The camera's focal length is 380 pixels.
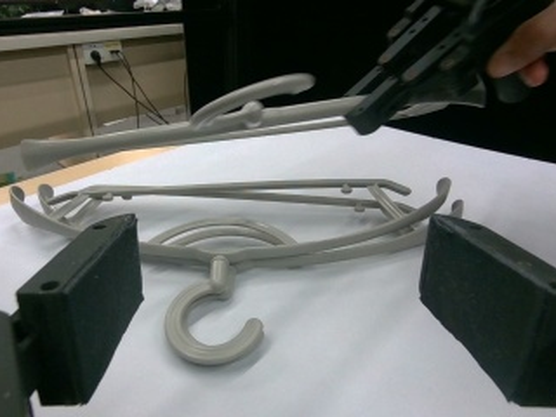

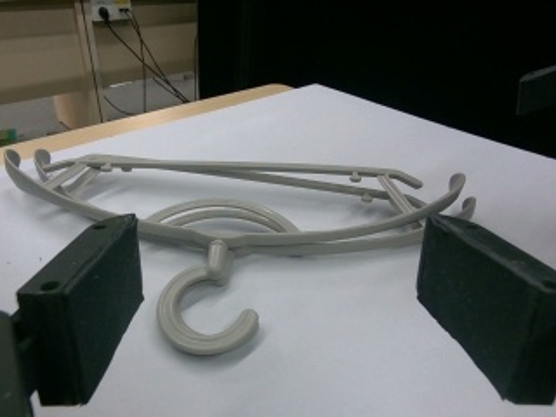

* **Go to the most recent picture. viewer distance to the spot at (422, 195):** 0.40 m
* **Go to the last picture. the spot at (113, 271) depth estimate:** 0.08 m
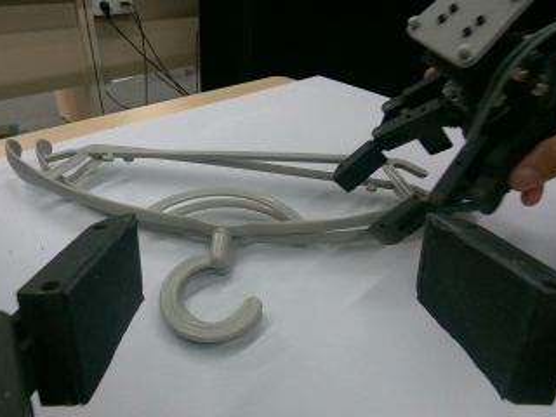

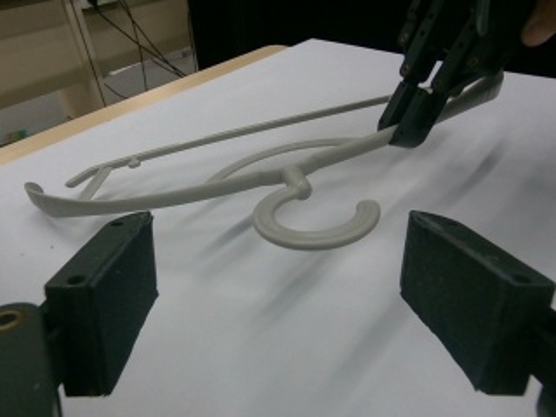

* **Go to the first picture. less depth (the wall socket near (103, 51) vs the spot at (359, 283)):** The spot at (359, 283)
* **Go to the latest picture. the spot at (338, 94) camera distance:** 0.48 m
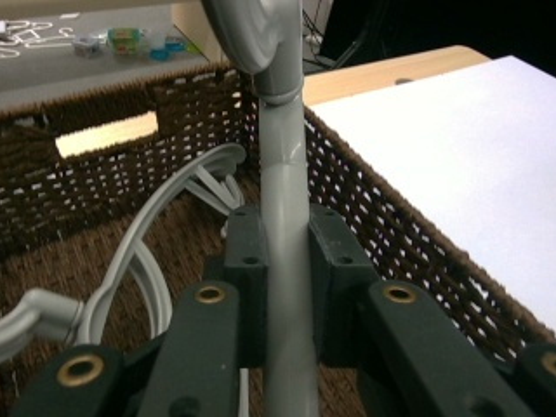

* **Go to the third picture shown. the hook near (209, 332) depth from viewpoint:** 0.22 m
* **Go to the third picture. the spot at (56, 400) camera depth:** 0.07 m
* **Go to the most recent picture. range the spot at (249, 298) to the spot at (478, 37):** 1.47 m
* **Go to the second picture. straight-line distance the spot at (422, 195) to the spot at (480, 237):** 0.33 m
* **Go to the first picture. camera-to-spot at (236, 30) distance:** 1.39 m
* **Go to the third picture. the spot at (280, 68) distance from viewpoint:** 1.45 m
